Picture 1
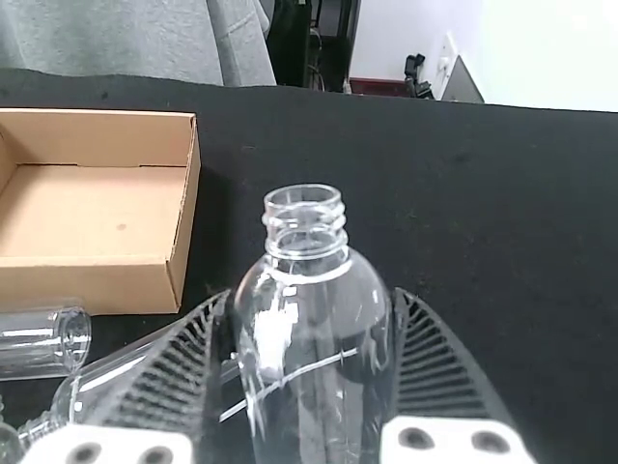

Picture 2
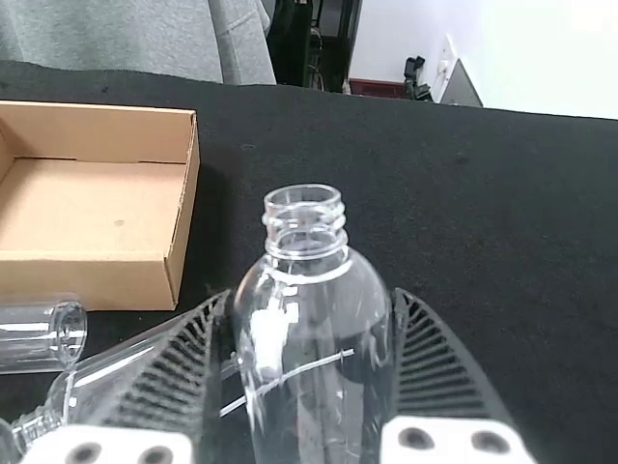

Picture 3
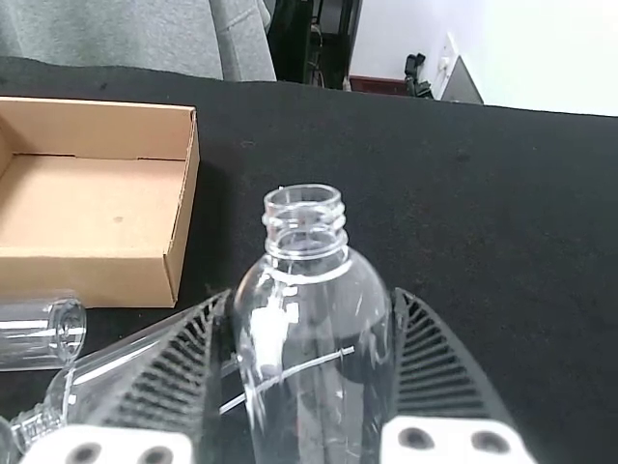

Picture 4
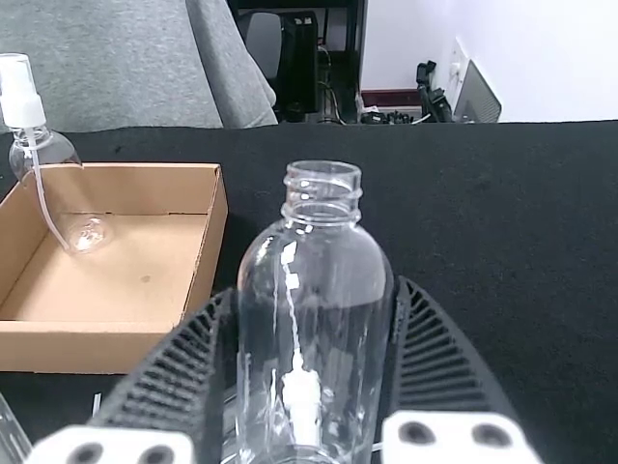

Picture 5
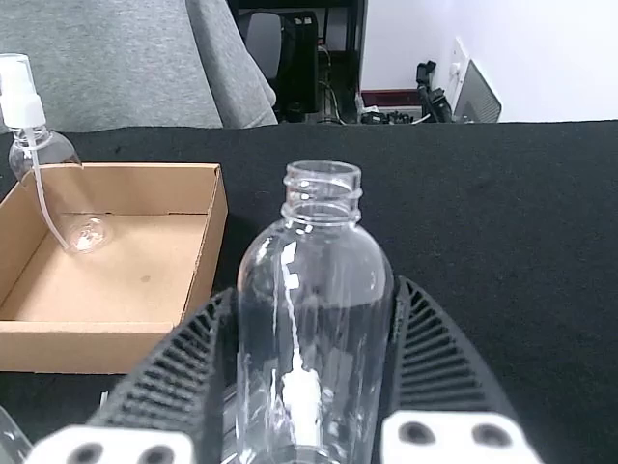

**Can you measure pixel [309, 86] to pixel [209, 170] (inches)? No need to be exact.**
42 inches

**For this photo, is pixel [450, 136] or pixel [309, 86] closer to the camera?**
pixel [450, 136]

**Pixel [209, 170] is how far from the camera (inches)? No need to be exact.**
13 inches

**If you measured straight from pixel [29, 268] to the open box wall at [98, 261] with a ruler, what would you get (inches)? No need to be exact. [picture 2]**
2 inches

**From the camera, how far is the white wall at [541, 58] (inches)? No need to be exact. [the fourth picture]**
36 inches

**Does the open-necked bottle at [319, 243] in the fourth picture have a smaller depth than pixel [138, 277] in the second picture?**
yes

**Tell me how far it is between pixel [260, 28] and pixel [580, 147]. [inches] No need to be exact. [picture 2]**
16 inches

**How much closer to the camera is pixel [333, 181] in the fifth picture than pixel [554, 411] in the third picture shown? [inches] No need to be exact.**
5 inches

